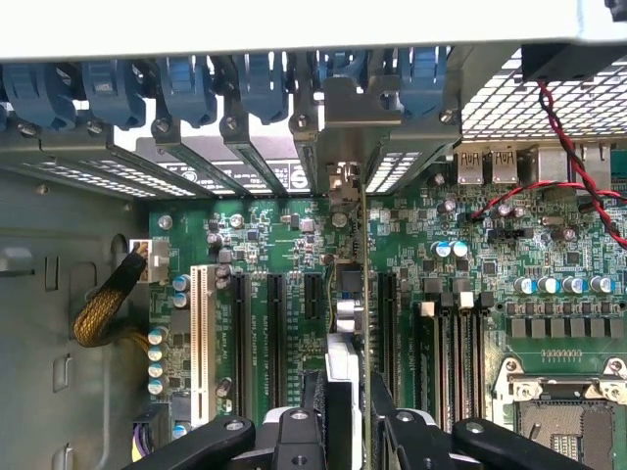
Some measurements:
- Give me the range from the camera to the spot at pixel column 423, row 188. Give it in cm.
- Roughly 21.8cm from the viewpoint.
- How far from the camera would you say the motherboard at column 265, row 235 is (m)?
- Roughly 0.221m from the viewpoint.
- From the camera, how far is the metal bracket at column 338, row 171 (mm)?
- I'd estimate 145mm.
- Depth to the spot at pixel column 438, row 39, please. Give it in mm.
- I'd estimate 68mm.
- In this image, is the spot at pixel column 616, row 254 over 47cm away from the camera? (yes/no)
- No.
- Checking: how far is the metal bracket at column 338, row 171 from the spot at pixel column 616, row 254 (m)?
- Best guess: 0.175m.
